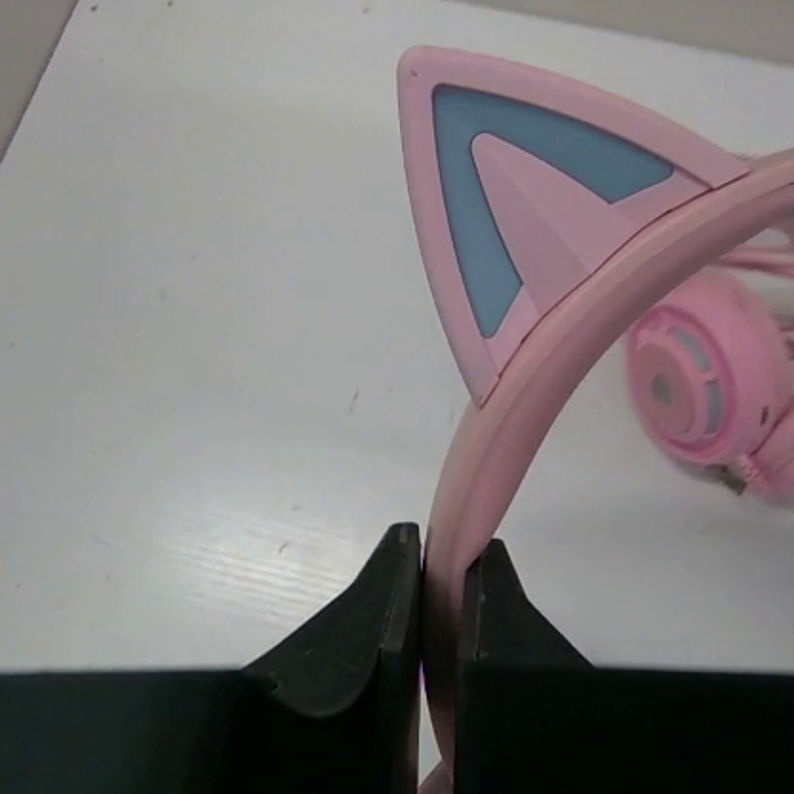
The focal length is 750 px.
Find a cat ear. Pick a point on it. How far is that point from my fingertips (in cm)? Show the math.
Where the fingertips would meet: at (449, 547), depth ≈ 14.9 cm
Cat ear: at (537, 170), depth ≈ 10.9 cm
Forward = object depth - fingertip depth = 10.9 - 14.9 = -4.0 cm
Right of the fingertips ≈ 1.5 cm
Down from the fingertips ≈ -5.9 cm
Distance = √(forward² + right² + down²) = √((-4.0)² + 1.5² + (-5.9)²) = 7.3 cm
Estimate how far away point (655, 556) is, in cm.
45.5
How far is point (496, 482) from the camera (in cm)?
11.9
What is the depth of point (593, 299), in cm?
11.2
